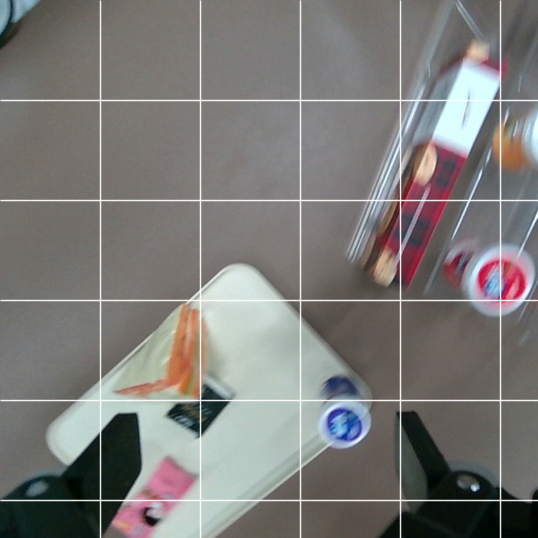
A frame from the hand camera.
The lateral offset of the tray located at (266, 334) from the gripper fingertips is 3.4 centimeters to the left.
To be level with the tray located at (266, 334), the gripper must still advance 39.5 centimeters.
